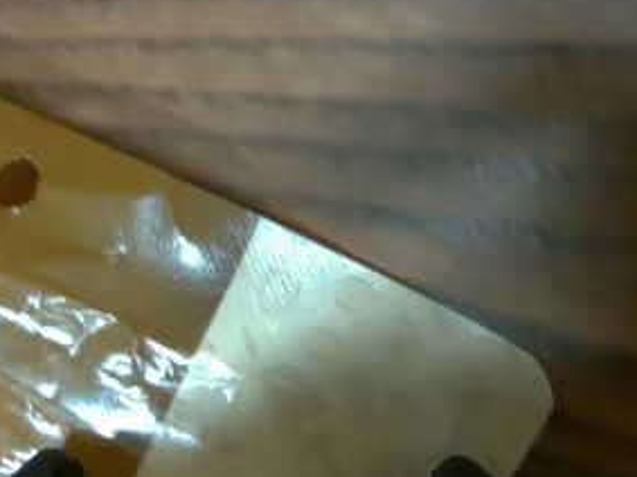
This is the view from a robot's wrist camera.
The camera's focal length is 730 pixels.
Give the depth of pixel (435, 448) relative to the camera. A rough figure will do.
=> About 10 cm.
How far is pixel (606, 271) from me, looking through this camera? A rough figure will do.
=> Its depth is about 9 cm.
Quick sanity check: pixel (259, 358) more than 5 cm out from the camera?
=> Yes.
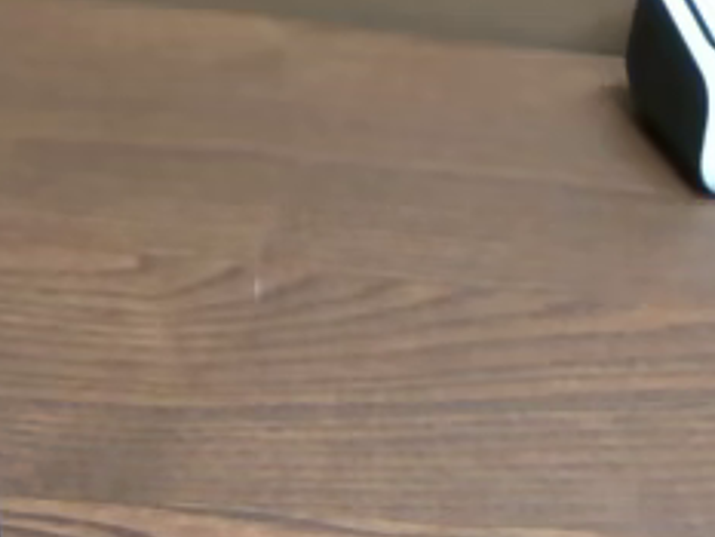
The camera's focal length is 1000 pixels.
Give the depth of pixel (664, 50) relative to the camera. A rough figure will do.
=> About 49 cm.
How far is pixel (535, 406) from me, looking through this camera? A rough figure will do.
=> Its depth is about 35 cm.
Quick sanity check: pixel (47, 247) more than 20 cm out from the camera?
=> Yes.
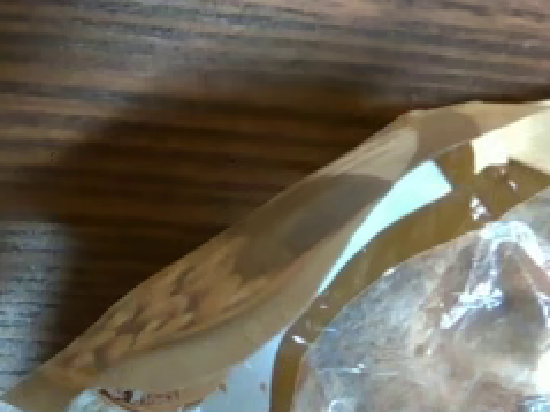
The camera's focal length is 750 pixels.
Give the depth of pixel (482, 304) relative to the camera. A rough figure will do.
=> About 11 cm.
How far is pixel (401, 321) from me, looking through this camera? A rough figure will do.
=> Its depth is about 11 cm.
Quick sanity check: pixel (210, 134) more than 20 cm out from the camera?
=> No.
